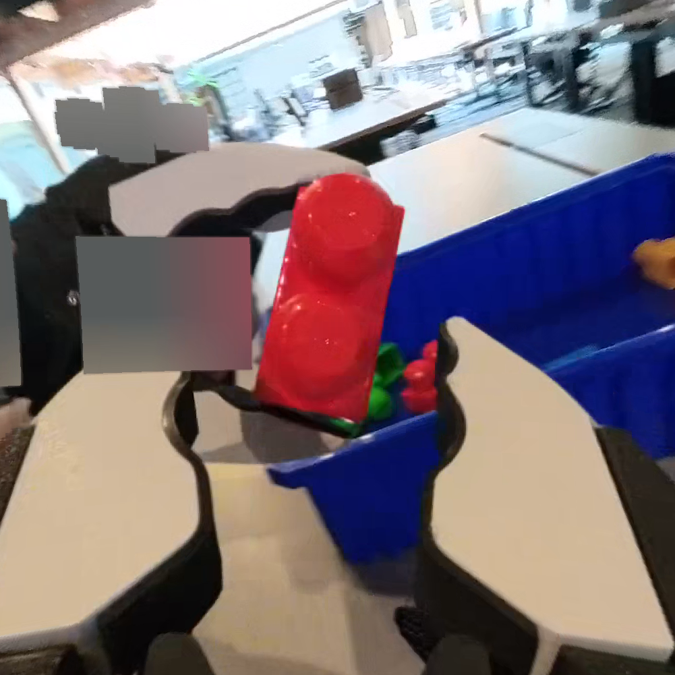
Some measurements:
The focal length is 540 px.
- Compare the depth of the spot at pixel (578,305) and the spot at pixel (462,398). Which is farther?
A: the spot at pixel (462,398) B: the spot at pixel (578,305)
- B
- camera to the spot at pixel (535,133) longer than camera to the spot at pixel (250,429)?
A: Yes B: No
- A
- distance from camera to the spot at pixel (319,450)?
A: 246mm B: 104mm C: 160mm
- C
- The spot at pixel (293,636) vs the spot at pixel (336,272): is the first one nearer the camera?
A: Yes B: No
- B
- Tell me how far it is between the spot at pixel (250,429) and the spot at pixel (578,305).
A: 223mm B: 460mm
- B
- How far is the spot at pixel (319,450) located from the spot at pixel (462,398)?
A: 35mm B: 72mm C: 17mm
- B
- How far from the spot at pixel (293,636) is the spot at pixel (336,272)?
A: 130mm B: 187mm C: 269mm
- C
